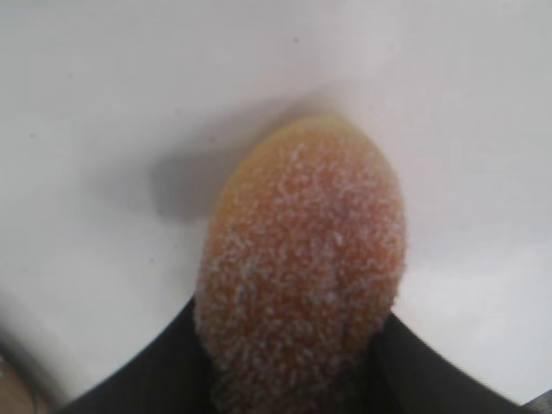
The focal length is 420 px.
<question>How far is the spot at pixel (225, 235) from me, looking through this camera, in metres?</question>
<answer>Its depth is about 0.082 m.</answer>
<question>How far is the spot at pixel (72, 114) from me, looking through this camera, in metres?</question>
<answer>Its depth is about 0.110 m.</answer>
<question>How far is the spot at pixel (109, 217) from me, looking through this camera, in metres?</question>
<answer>Its depth is about 0.129 m.</answer>
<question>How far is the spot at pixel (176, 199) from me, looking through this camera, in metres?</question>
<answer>Its depth is about 0.124 m.</answer>
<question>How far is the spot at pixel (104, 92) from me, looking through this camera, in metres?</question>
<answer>Its depth is about 0.106 m.</answer>
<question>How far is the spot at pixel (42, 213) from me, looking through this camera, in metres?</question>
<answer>Its depth is about 0.128 m.</answer>
